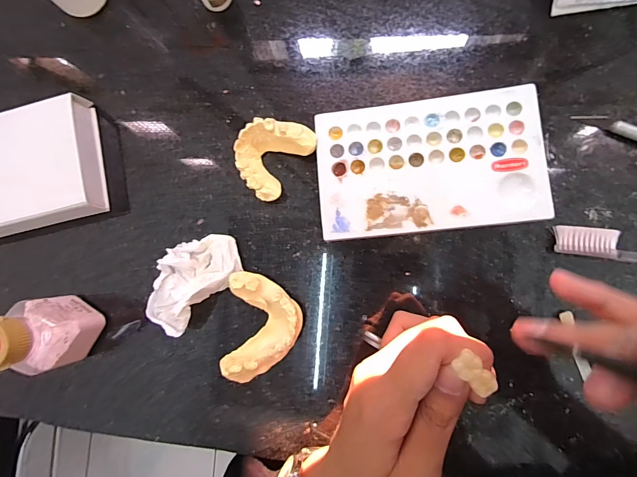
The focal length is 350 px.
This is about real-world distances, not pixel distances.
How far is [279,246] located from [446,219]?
0.399ft

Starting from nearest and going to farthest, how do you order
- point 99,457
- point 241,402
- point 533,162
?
point 533,162 < point 241,402 < point 99,457

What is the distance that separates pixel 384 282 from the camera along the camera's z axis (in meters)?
0.25

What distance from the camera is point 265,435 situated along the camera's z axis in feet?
0.85

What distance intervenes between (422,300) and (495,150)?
0.12 metres

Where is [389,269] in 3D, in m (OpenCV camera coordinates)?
(0.051, 0.022, 0.255)

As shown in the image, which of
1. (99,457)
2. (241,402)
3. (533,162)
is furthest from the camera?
(99,457)

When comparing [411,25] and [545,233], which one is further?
[411,25]

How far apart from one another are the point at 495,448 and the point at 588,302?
0.14 m

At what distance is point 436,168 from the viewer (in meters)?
0.25

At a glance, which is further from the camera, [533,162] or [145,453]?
[145,453]

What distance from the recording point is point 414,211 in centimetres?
24.5

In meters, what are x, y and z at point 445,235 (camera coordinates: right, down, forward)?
(0.091, -0.002, 0.253)

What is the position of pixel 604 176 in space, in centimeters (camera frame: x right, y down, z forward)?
(19.6, -4.2, 24.2)

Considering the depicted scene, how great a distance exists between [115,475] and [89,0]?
4.310 ft

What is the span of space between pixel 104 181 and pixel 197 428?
210 mm

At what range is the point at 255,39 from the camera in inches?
11.19

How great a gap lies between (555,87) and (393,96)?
113 mm

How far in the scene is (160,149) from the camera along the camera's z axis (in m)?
0.28

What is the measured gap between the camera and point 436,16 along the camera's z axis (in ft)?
0.87

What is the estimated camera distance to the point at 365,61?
0.27m

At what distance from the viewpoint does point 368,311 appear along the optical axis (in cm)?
25.4

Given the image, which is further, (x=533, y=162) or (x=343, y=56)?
(x=343, y=56)
